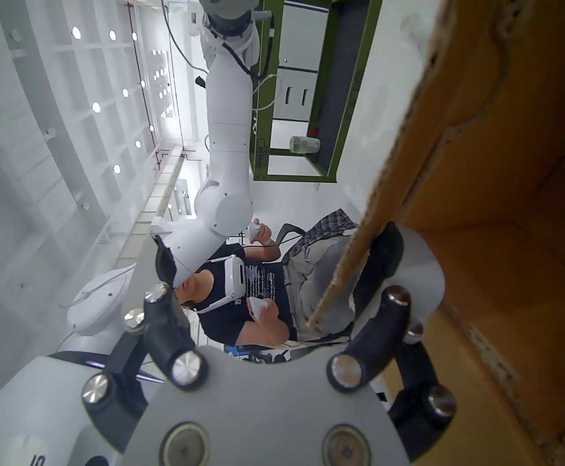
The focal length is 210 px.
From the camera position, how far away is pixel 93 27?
4.158 m

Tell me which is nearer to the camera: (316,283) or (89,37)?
(316,283)

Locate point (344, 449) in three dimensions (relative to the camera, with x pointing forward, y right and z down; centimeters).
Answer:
(4.2, 1.6, 4.9)

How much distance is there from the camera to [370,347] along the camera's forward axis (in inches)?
2.35

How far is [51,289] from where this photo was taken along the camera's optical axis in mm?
3648

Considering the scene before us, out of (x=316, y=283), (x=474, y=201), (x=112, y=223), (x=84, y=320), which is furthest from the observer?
(x=112, y=223)

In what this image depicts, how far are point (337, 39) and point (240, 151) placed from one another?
0.784 meters

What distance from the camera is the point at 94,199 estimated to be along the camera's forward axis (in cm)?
456.6

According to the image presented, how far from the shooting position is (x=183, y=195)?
638.2cm

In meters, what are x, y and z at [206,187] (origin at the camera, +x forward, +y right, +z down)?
(0.419, -0.135, -0.074)

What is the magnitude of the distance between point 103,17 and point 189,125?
3.043 meters

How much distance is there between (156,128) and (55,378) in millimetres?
7702

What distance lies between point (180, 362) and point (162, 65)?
25.754ft

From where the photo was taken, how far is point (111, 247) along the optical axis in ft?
15.230

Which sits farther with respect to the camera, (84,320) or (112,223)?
(112,223)

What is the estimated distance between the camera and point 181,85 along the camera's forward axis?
565.3cm

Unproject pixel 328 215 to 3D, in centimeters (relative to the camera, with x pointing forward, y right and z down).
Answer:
(92.4, 23.8, -4.2)

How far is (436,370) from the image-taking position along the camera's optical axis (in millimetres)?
129

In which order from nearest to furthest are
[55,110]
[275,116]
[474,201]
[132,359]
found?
[132,359] < [474,201] < [275,116] < [55,110]

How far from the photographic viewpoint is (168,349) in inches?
2.47

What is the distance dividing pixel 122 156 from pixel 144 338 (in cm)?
690.8

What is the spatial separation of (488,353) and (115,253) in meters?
5.848

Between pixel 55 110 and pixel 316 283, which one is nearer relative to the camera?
pixel 316 283
